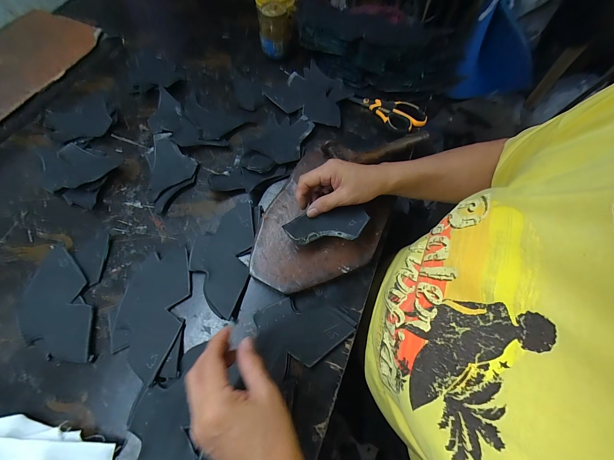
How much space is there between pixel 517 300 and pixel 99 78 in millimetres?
835

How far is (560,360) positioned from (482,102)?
163.5 cm

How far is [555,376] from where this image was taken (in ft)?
0.475

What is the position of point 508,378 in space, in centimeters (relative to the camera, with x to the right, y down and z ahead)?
(12.7, 9.4, 16.5)

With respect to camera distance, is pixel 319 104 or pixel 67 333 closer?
pixel 67 333

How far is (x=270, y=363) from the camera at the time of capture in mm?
329

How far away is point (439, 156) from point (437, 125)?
3.906 ft

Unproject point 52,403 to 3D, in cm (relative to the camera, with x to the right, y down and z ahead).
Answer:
(-31.2, 21.3, 32.1)

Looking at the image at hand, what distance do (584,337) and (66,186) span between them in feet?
2.118

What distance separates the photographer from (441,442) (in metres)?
0.192

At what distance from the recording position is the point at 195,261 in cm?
38.5

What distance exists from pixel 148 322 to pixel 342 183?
0.320 m

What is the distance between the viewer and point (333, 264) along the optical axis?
37.3 centimetres

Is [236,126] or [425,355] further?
[236,126]

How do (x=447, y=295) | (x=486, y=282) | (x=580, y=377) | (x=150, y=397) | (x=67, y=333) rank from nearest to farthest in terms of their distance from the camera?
(x=580, y=377) → (x=486, y=282) → (x=447, y=295) → (x=150, y=397) → (x=67, y=333)

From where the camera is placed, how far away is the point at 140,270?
1.276 ft

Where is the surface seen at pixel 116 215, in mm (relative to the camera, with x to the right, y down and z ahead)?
(-320, -24, 440)

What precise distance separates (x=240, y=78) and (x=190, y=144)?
218mm

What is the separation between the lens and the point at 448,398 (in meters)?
0.194

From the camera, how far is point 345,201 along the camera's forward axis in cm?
35.3

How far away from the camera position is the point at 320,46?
518 millimetres

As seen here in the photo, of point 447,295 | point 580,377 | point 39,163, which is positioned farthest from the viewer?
point 39,163
